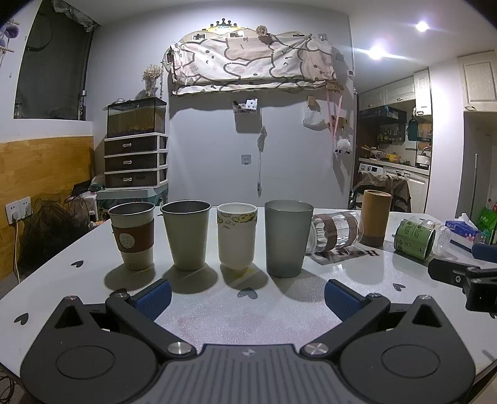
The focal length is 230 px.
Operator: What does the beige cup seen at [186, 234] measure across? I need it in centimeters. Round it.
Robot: 6 cm
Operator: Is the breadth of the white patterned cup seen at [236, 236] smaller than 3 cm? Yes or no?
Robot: No
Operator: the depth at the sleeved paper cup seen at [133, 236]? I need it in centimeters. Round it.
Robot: 33 cm
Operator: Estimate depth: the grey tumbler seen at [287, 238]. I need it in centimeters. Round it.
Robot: 33 cm
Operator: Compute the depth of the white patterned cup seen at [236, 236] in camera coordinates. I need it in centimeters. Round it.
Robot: 34 cm
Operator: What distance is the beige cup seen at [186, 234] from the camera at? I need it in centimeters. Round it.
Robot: 34 cm
